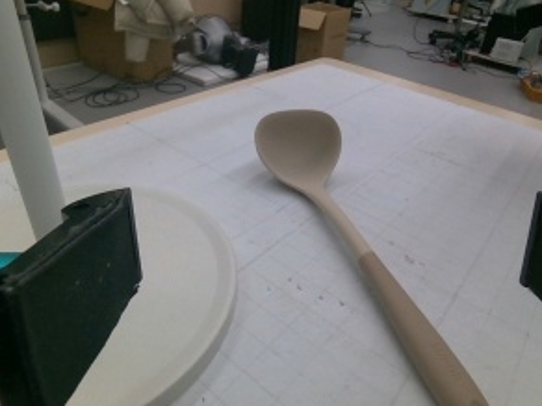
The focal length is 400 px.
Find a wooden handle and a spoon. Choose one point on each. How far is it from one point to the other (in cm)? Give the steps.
Wooden handle: pixel (451, 386), depth ≈ 20.9 cm
Spoon: pixel (296, 134), depth ≈ 38.1 cm
Difference across the image ≈ 17.2 cm
Depth difference = 38.1 − 20.9 = 17.2 cm
Distance = √(difference across the image² + depth difference²) = √(17.2² + 17.2²) = 24.3 cm
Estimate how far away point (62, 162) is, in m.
0.382
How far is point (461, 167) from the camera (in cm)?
44.1
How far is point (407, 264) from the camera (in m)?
0.304
